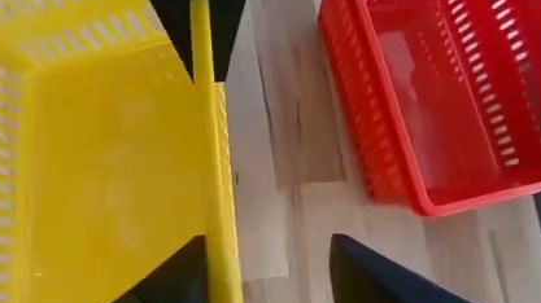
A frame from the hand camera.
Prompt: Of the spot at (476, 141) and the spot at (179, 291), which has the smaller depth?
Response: the spot at (179, 291)

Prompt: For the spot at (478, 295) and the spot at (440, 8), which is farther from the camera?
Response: the spot at (440, 8)

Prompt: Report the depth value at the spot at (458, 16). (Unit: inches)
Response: 11.9 in

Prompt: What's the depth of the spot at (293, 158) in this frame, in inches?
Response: 10.1 in

